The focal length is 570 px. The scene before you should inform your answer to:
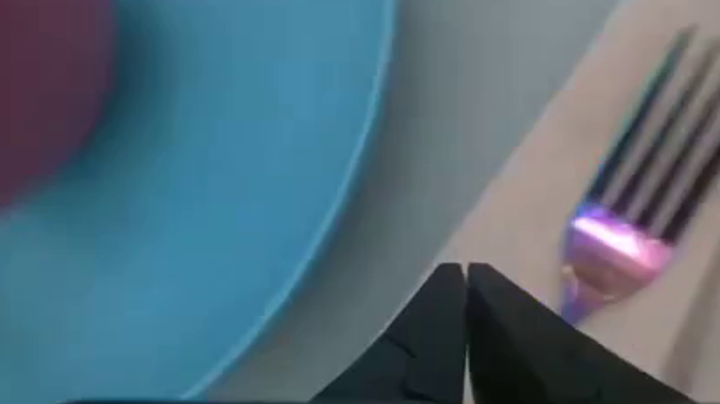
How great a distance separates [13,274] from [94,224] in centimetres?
3.8

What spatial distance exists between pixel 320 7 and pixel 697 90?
0.374ft

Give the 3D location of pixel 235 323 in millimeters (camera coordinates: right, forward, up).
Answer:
(-36, 173, -36)

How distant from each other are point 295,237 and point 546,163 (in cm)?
7.5

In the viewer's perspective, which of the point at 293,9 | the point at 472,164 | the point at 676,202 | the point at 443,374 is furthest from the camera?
the point at 293,9

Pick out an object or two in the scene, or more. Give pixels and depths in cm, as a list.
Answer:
- fork [671,156]: 13.7 cm

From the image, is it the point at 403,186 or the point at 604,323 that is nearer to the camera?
the point at 604,323

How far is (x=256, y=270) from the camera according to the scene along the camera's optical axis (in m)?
0.175

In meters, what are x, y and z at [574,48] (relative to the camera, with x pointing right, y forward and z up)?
(0.062, 0.159, 0.044)

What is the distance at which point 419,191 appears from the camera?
171 millimetres

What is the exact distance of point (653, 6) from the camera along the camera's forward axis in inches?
5.97

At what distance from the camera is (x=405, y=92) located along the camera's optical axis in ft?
0.587

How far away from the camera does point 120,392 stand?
18.1 cm

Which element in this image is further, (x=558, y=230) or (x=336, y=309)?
(x=336, y=309)

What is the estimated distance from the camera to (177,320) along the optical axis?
0.186 m

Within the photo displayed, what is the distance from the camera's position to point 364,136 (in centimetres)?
14.4

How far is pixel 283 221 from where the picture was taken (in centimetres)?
17.4

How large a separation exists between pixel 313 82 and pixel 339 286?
64 mm
